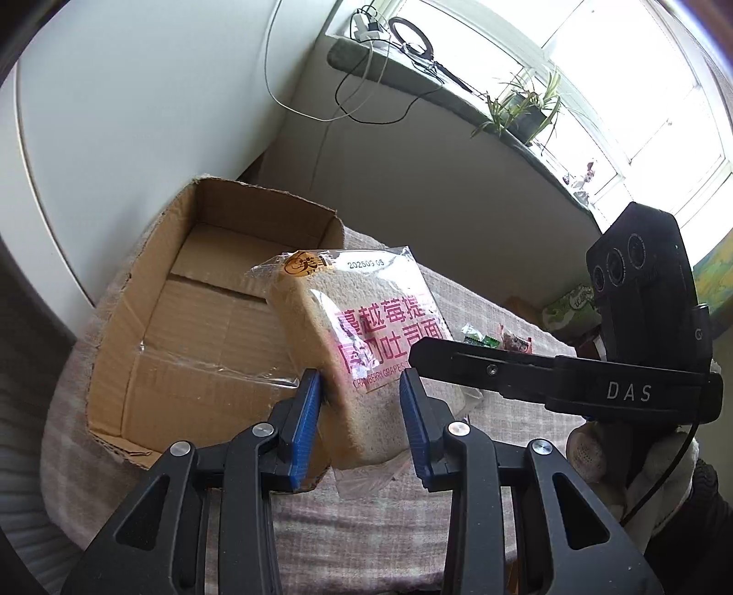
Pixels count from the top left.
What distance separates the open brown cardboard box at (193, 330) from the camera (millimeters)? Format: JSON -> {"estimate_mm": 219}
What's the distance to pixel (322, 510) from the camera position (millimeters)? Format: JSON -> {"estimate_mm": 190}
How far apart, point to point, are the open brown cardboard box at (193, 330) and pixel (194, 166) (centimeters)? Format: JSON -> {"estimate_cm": 24.4}
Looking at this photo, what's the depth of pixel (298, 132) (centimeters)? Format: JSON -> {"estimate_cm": 60.6}
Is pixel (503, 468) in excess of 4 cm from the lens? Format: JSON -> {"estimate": true}
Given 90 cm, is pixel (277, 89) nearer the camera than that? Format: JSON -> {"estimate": true}
